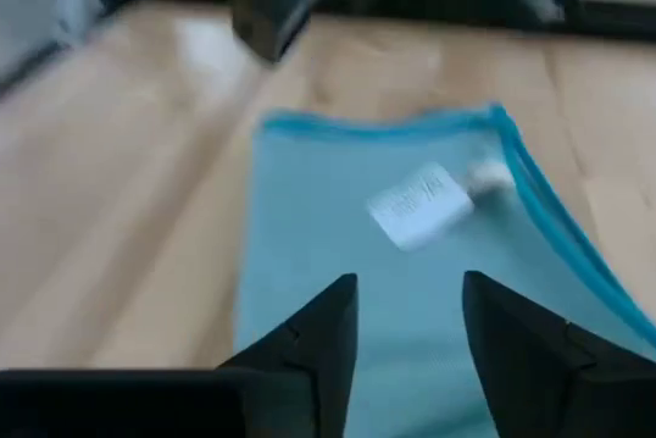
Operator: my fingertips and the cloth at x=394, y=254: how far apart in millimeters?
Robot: From the fingertips, the distance to the cloth at x=394, y=254 comes to 99mm.
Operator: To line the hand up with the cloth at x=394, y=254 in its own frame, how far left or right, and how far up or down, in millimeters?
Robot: The in-plane displacement from the gripper axis to the cloth at x=394, y=254 amounts to 1mm to the right and 34mm down.
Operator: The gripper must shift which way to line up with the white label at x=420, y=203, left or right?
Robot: Relative to the end effector, the white label at x=420, y=203 falls on the right.
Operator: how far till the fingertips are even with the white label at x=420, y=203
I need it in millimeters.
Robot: The along-axis distance from the fingertips to the white label at x=420, y=203 works out to 126mm.
